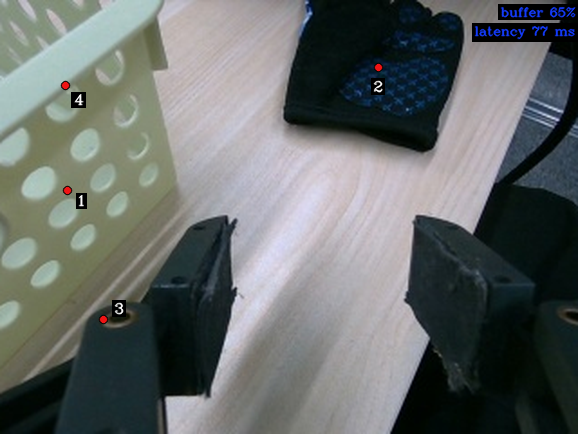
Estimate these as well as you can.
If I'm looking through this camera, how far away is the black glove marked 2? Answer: around 19.3 centimeters
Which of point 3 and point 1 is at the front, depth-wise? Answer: point 3
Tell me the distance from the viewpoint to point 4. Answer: around 7.5 centimeters
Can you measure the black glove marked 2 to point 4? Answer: around 15.4 centimeters
